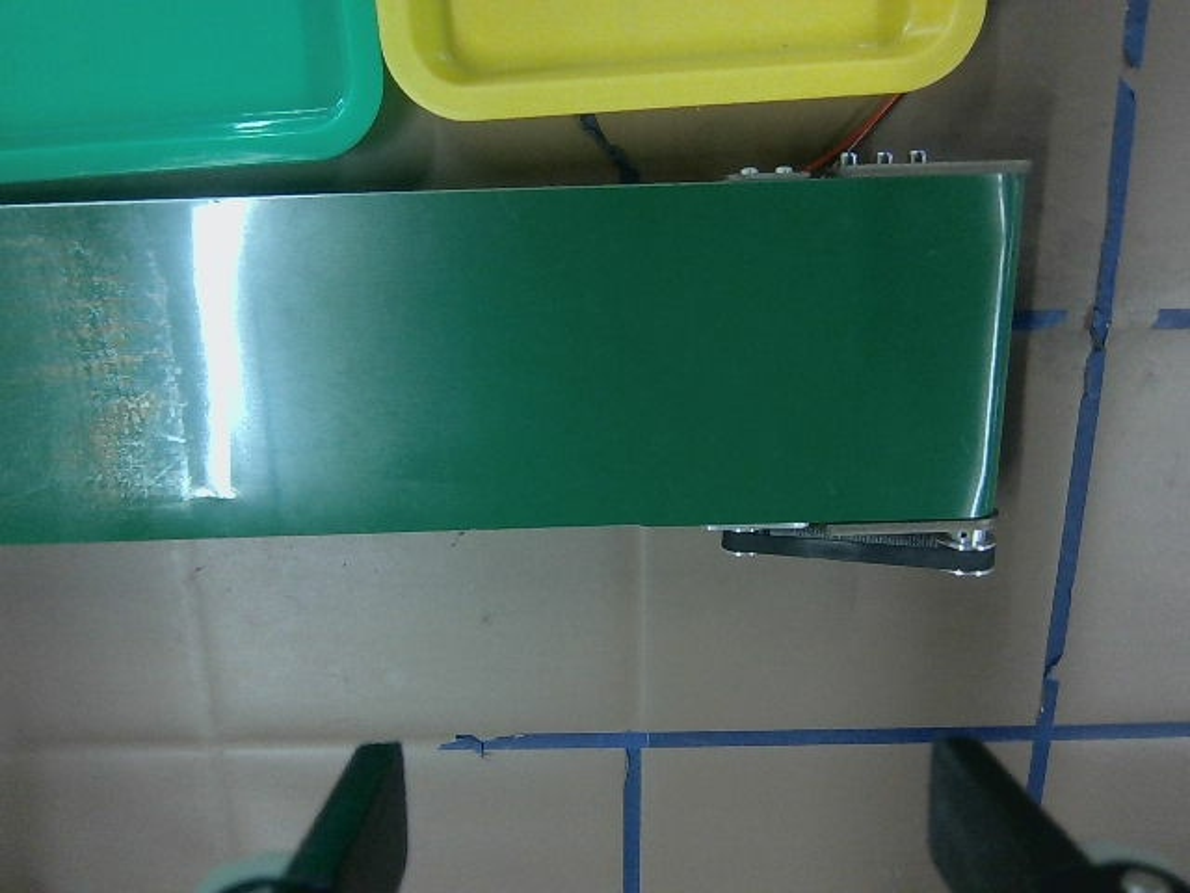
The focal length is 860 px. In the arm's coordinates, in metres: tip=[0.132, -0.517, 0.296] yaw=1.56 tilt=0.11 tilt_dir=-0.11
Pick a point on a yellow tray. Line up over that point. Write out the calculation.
Yellow tray: pixel (476, 60)
Where the gripper would land: (633, 475)
Error right in the image ≈ -0.069 m
Error up in the image ≈ 0.185 m
Image right, in the arm's axes = (cos(yaw), sin(yaw)) = (cos(1.56), sin(1.56)) = (0.011, 1.000)
Image up, in the arm's axes = (-sin(yaw), cos(yaw)) = (-1.000, 0.011)
Move = error right × image right + error up × image up = -0.069 × (0.011, 1.000) + 0.185 × (-1.000, 0.011) = (-0.186, -0.067) m
New position = tip + move = (0.132, -0.517) + (-0.186, -0.067) = (-0.054, -0.584) m
Length of the move = √((-0.186)² + (-0.067)²) = 0.198 m
Lined up before the move (within 0.02 m)? 0.198 ≥ 0.02, so no
